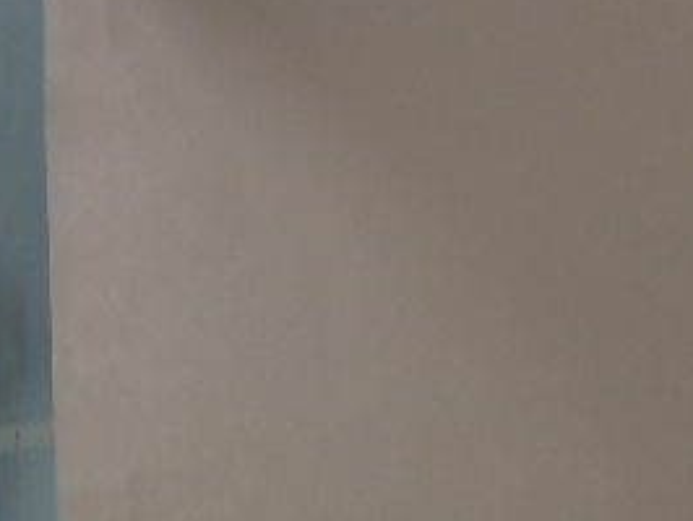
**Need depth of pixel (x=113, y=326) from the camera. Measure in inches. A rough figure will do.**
21 inches

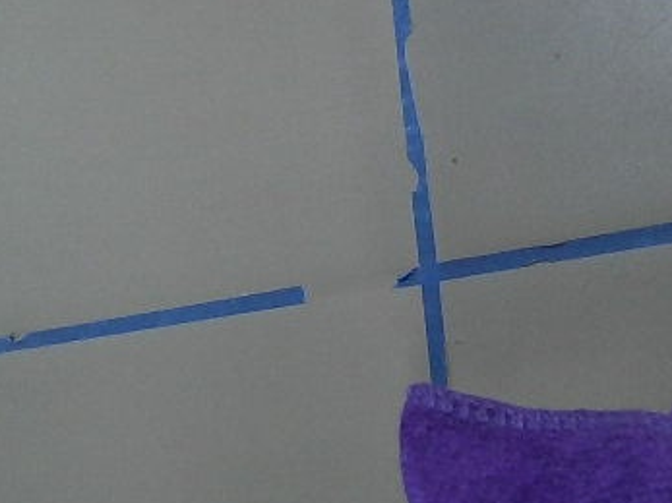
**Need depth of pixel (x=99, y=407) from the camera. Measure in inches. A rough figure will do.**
21 inches

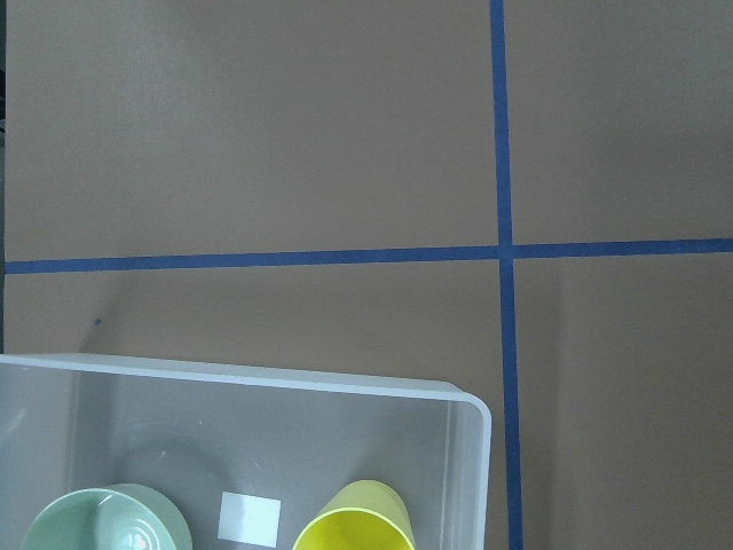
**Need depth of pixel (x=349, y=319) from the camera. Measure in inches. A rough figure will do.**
16 inches

